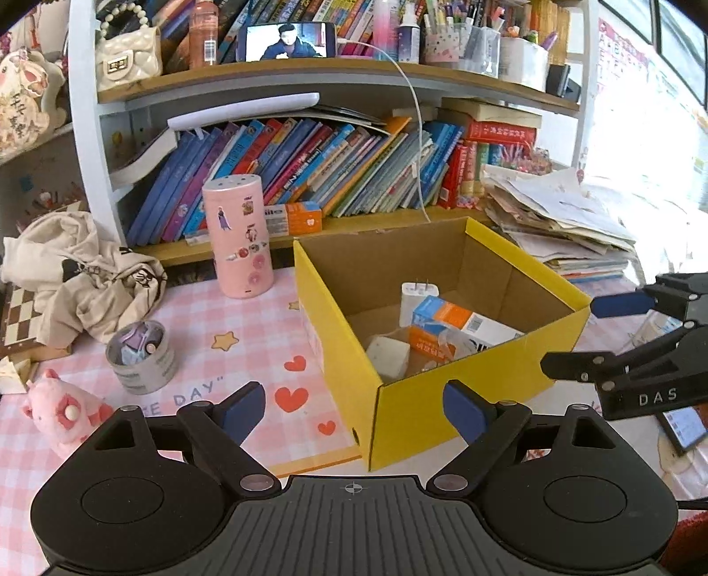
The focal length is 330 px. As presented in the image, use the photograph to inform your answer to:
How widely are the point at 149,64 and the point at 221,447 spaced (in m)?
0.51

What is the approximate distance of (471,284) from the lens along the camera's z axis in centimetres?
44.6

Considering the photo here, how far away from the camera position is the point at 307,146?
514mm

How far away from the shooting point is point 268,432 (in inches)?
11.34

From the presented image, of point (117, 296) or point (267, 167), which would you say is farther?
point (267, 167)

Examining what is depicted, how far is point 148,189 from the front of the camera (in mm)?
476

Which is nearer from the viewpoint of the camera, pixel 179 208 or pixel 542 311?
pixel 542 311

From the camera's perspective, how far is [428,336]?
35.5 centimetres

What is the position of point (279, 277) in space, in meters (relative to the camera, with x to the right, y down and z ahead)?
(-0.120, -0.047, 0.506)

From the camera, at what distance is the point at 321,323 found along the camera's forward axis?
29.4 cm

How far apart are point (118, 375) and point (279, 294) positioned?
0.824ft

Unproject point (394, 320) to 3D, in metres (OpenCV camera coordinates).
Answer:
(0.048, 0.016, 0.425)

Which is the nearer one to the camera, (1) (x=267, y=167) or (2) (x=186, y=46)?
(2) (x=186, y=46)

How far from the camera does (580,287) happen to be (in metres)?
0.51

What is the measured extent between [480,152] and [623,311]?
563 millimetres

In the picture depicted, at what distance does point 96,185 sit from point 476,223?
0.55 m

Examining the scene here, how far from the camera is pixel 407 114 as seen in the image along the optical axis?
1.901ft

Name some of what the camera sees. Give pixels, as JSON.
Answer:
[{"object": "phone", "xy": [681, 427]}]
